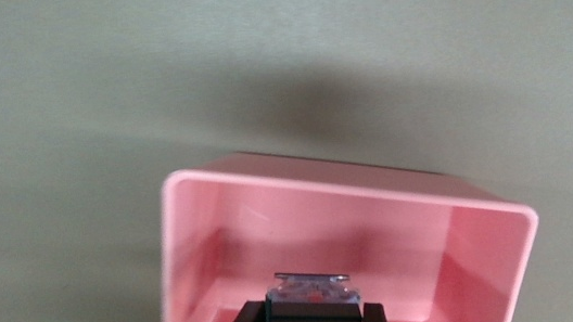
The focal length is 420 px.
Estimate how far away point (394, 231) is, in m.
0.241
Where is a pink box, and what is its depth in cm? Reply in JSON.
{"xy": [429, 246], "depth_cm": 24.6}
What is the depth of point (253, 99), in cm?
21.8
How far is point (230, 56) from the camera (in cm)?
21.2
